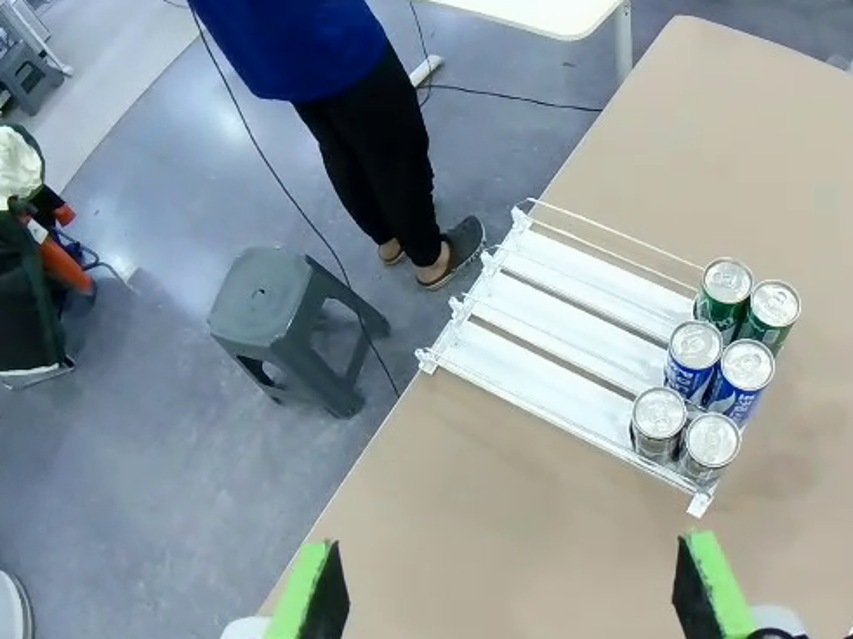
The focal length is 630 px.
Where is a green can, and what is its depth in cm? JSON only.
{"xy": [727, 280], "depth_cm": 59.6}
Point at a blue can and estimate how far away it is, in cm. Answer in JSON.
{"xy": [746, 370], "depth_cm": 55.8}
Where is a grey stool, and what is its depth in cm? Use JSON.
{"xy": [263, 318], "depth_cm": 139.7}
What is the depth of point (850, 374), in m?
0.68
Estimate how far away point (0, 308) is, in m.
1.46
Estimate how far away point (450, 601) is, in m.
0.66
